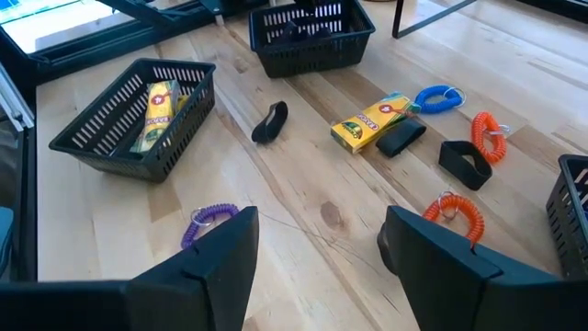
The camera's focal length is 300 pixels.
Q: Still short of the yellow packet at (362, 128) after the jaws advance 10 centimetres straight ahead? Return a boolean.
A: True
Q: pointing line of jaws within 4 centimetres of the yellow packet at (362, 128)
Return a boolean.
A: False
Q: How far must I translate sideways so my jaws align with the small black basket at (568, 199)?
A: Right: 18.3 centimetres.
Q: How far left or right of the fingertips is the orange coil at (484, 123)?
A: Right: 18.4 centimetres.
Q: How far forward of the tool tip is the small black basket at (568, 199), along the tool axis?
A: 9.6 centimetres.
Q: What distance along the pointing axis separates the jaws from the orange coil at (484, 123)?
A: 21.4 centimetres.
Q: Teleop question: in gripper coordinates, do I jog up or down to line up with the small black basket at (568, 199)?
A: Down.
